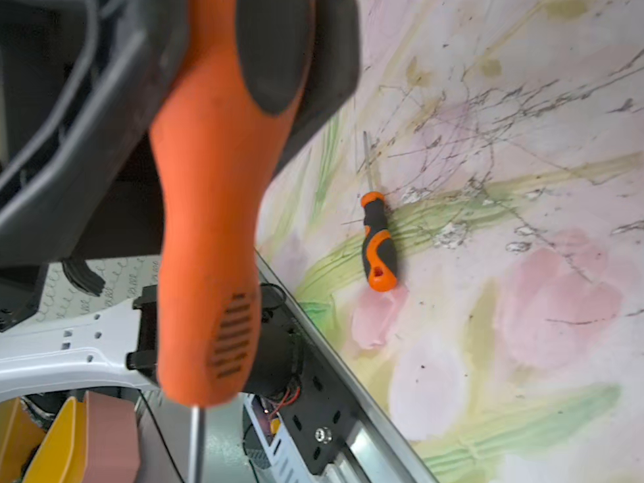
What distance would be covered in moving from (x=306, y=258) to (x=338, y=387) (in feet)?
0.455

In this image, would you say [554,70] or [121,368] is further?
[121,368]

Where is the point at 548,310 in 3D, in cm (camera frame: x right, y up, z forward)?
(12.1, -3.6, 26.6)

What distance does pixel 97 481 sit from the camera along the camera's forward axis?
610 millimetres

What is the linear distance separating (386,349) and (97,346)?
23.1 cm

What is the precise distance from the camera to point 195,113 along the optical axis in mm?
66

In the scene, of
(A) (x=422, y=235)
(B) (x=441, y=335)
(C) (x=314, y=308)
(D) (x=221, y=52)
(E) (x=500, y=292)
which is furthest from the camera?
(C) (x=314, y=308)

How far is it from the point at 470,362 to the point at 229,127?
0.263 metres

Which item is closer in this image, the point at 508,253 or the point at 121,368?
the point at 508,253

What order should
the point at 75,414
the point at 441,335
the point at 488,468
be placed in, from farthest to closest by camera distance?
the point at 75,414
the point at 441,335
the point at 488,468

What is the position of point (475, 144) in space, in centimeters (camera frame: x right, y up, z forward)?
(10.2, 6.2, 33.4)

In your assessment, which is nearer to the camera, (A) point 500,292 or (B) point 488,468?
(B) point 488,468

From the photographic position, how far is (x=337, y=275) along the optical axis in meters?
0.415

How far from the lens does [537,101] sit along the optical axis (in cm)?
30.5

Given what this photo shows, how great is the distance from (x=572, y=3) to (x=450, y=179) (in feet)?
0.382

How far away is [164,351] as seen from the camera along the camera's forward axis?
80 mm

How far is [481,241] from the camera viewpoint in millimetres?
309

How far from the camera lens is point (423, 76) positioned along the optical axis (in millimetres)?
392

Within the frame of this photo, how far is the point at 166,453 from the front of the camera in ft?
1.971

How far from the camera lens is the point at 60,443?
0.689 metres

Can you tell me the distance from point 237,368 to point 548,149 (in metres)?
0.265

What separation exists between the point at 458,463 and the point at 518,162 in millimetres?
177

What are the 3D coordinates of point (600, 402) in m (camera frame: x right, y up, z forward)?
(0.132, -0.073, 0.237)
